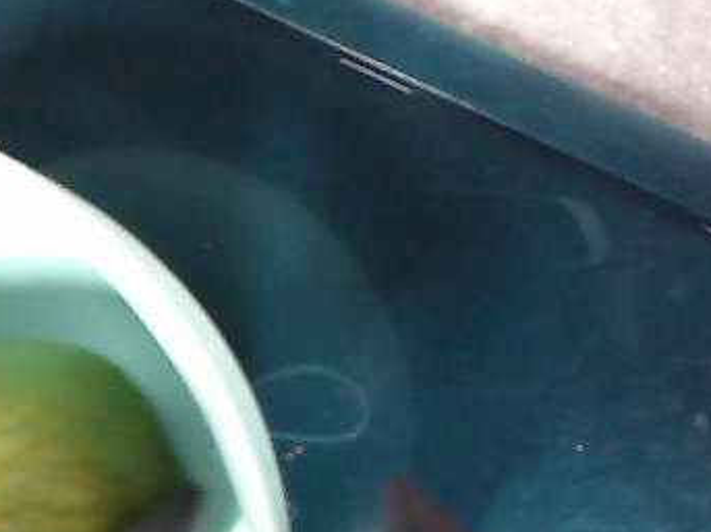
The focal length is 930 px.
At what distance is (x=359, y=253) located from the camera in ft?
0.491

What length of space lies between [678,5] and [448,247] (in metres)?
0.048

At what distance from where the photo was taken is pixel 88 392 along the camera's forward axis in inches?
4.77

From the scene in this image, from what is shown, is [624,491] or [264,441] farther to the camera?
[624,491]

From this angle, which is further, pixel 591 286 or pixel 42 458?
pixel 591 286

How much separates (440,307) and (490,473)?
2.7 centimetres

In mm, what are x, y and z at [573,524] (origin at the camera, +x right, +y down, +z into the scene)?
(34, 40, 147)

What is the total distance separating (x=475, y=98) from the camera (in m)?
0.144

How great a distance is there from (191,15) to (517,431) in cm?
8.4

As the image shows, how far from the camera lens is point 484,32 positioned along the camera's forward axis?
146mm

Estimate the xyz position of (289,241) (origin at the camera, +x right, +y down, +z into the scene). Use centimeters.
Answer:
(-1.1, -0.4, 15.1)

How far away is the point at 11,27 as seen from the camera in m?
0.156

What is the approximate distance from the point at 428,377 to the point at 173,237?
48 mm

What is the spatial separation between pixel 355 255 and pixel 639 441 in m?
0.052

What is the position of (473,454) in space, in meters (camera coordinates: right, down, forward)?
(0.019, 0.030, 0.149)

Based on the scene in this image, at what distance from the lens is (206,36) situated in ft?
0.495

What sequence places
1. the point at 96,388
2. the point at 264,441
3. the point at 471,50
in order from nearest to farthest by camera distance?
the point at 264,441 → the point at 96,388 → the point at 471,50

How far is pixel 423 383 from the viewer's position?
14.9cm

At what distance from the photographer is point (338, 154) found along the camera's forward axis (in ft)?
0.489

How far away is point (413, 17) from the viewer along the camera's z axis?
0.144m

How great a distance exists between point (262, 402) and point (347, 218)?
33 mm

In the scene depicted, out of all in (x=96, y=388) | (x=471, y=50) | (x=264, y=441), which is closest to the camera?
(x=264, y=441)
